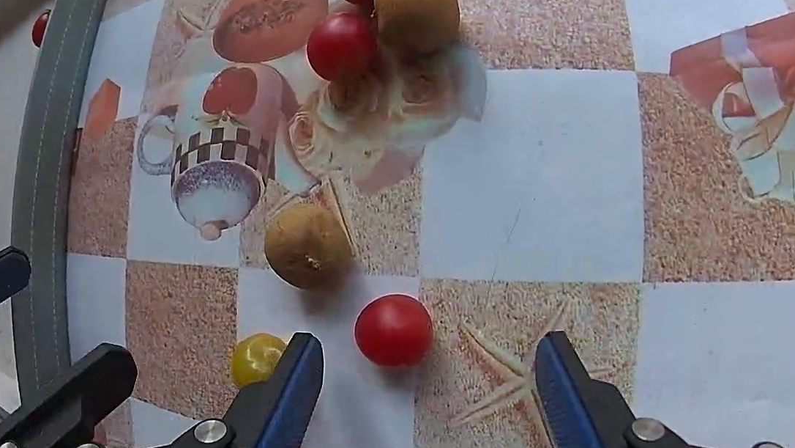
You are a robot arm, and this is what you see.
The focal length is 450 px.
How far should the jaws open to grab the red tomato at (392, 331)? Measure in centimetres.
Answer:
2.2 cm
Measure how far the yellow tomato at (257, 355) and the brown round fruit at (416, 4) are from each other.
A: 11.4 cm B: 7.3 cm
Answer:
A
